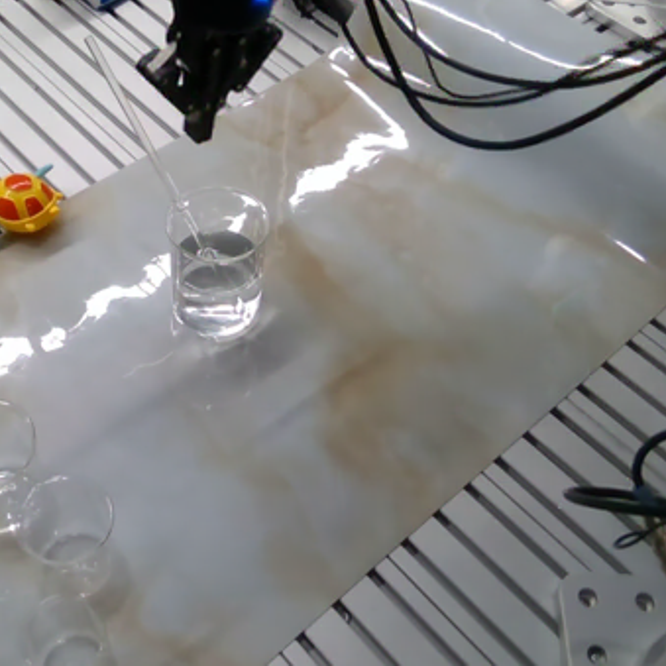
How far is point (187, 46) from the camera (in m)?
0.645
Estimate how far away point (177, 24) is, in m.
0.641
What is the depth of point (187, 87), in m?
0.702
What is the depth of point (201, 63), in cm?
66.9
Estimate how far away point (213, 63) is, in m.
0.667
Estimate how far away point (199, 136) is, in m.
0.735
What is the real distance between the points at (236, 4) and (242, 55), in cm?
7.3
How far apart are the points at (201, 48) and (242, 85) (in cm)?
7.1
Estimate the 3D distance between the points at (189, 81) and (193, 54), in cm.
5.1
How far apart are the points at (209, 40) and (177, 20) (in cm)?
2.8
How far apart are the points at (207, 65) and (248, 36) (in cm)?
3.7
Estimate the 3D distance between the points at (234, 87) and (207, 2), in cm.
10.9
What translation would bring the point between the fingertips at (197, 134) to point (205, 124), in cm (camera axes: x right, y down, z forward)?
0.7, -0.4, -2.2
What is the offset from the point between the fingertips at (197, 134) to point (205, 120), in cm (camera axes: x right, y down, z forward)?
0.7, -0.6, -2.6
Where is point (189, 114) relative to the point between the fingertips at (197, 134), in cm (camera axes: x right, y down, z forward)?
-0.5, -1.0, -2.7
